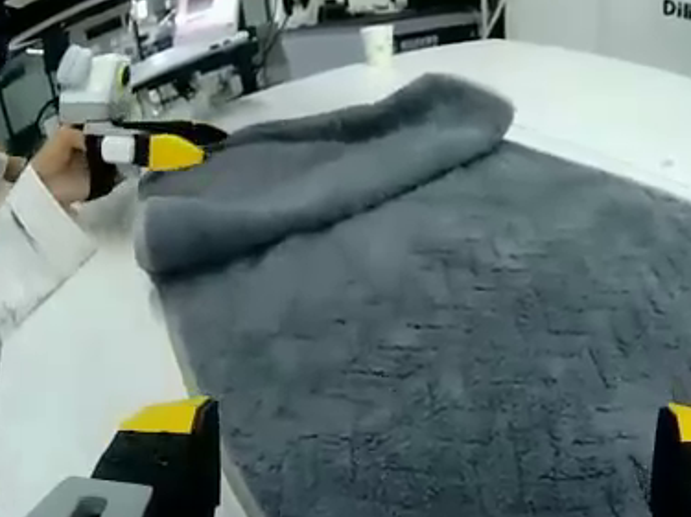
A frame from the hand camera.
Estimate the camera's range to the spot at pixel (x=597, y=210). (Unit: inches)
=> Roughly 9.1 in
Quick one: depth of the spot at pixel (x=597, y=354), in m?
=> Roughly 0.149 m
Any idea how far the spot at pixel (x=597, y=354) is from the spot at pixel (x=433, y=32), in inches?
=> Roughly 103.5 in
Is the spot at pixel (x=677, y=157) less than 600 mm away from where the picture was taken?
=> Yes
